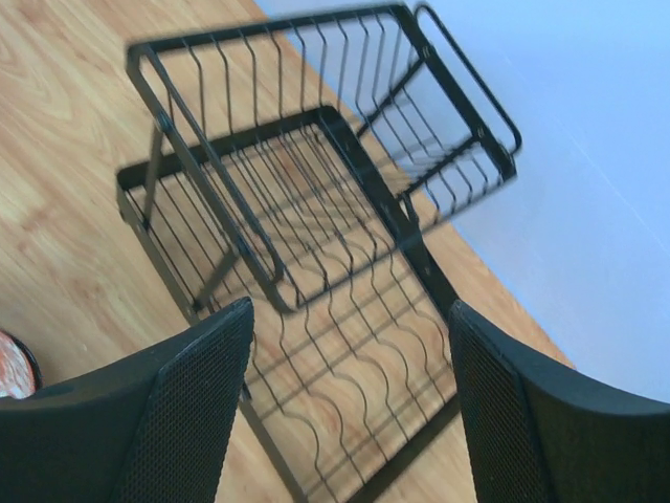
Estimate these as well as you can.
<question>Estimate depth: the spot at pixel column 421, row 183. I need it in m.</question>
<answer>~0.52 m</answer>
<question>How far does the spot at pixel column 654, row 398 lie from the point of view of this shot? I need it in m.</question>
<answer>~0.63 m</answer>
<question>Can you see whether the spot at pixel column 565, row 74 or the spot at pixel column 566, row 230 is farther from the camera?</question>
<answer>the spot at pixel column 566, row 230</answer>
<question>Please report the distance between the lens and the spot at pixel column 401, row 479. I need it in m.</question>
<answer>~0.52 m</answer>
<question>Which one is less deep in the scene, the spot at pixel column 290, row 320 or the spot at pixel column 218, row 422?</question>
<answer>the spot at pixel column 218, row 422</answer>
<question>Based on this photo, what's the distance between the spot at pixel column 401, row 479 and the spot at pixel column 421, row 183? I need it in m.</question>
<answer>~0.35 m</answer>
